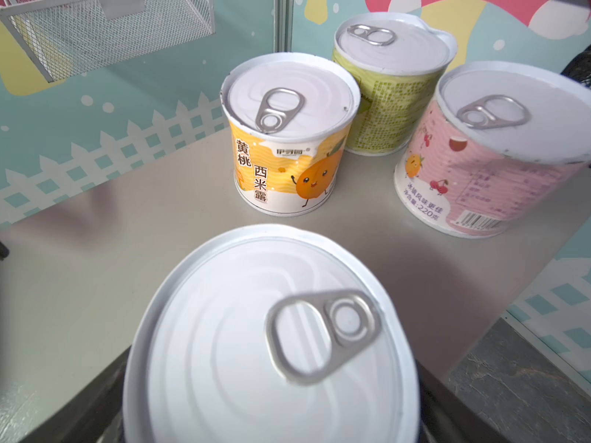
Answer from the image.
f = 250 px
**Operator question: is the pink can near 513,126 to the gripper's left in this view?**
No.

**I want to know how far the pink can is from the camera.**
115mm.

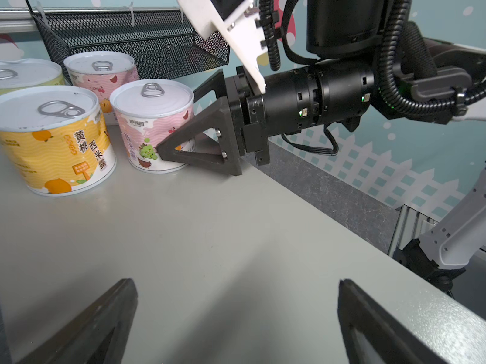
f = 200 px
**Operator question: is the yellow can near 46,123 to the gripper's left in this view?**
Yes.

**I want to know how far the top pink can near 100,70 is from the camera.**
232mm.

